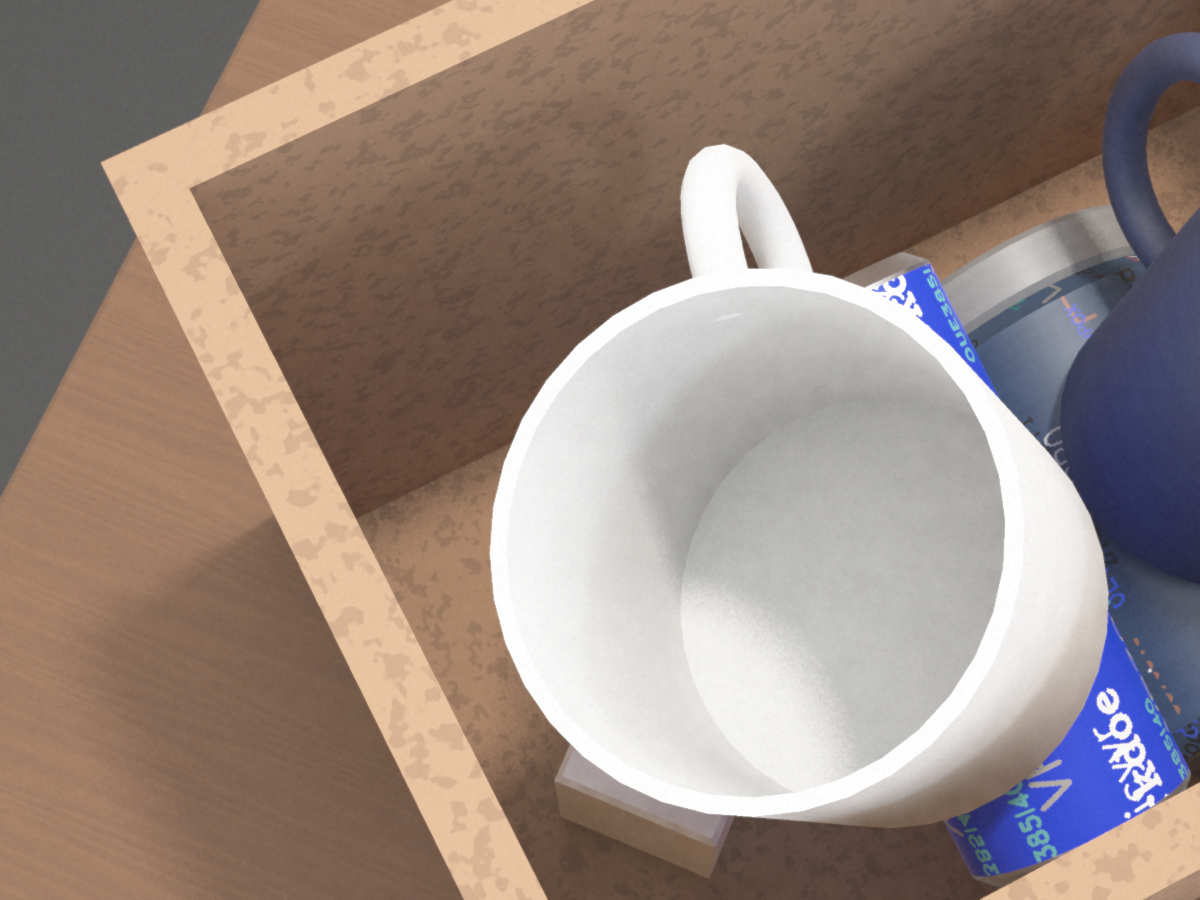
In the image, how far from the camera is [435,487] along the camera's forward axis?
644 millimetres

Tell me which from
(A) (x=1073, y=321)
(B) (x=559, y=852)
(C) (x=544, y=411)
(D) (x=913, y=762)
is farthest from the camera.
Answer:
(B) (x=559, y=852)

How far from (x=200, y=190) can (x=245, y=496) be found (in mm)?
219

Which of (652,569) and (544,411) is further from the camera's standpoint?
(652,569)

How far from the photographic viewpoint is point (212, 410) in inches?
25.80

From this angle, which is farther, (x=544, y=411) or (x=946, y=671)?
(x=946, y=671)

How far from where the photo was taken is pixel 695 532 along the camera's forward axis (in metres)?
0.511

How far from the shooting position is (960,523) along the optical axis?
493mm

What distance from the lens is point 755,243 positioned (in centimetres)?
47.8

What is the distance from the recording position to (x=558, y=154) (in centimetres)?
49.9

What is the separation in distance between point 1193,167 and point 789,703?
0.822 ft

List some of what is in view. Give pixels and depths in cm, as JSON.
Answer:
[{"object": "mug", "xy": [791, 545], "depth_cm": 50.3}]

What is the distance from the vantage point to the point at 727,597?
50.6 centimetres

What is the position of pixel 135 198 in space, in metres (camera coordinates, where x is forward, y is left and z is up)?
(0.435, 0.084, 0.045)

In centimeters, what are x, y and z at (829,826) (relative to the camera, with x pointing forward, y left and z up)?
(61.4, -5.8, -9.6)

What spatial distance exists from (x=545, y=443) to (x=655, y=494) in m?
0.063

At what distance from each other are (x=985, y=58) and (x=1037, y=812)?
0.584 feet

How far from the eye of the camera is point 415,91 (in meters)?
0.444
